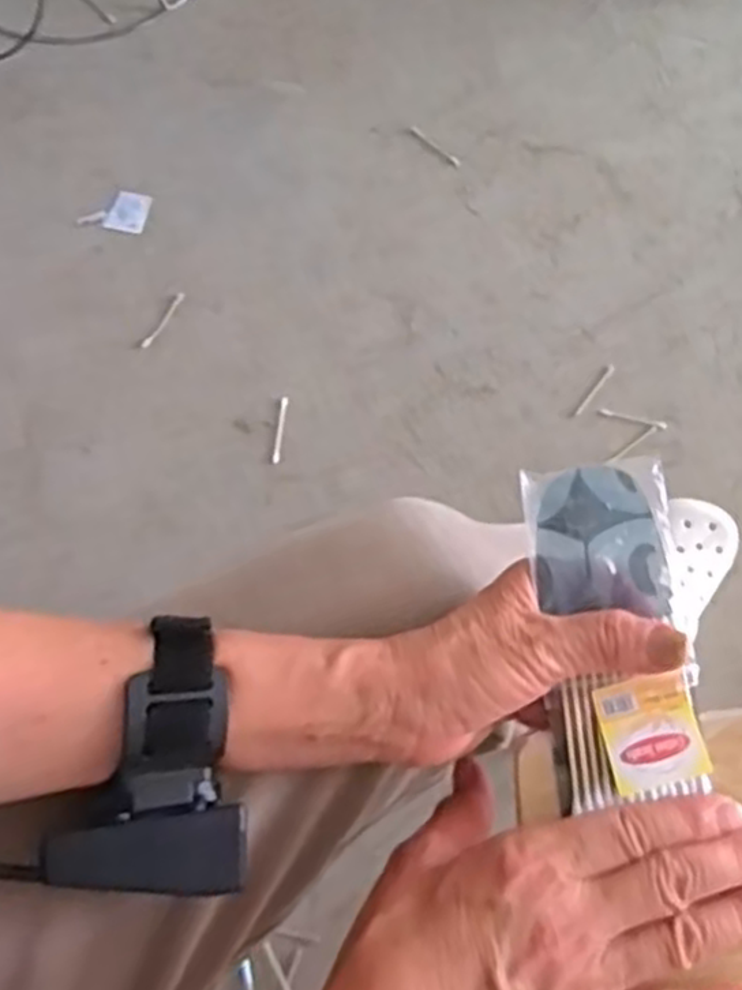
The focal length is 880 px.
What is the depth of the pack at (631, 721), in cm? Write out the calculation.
Opposite edges: (595, 465), (638, 799)
Actual span ≈ 14.5 cm
Apparent span = √((638 - 595)² + (799 - 465)²) = 337 px
Distance from the camera = focal length × actual span / apparent span = 880 × 14.5 / 337 = 37.9 cm
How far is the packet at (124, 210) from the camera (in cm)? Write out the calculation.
Opposite edges: (105, 212), (146, 222)
Actual span ≈ 5.0 cm
Apparent span = √((146 - 105)² + (222 - 212)²) = 42 px
Distance from the camera = focal length × actual span / apparent span = 880 × 5.0 / 42 = 104.8 cm
